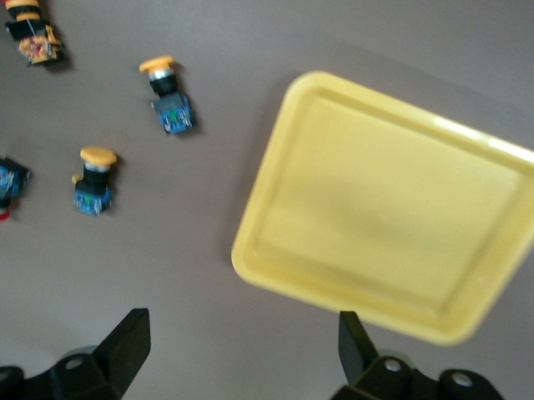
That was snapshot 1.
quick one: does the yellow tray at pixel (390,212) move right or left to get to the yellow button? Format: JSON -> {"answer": "left"}
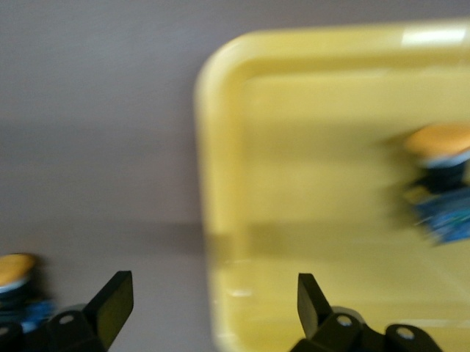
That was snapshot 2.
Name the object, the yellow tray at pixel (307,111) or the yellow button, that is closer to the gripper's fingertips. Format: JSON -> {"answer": "yellow tray"}
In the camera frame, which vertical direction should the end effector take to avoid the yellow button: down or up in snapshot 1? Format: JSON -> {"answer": "down"}
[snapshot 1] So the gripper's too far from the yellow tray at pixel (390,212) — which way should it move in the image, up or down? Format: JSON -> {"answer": "up"}
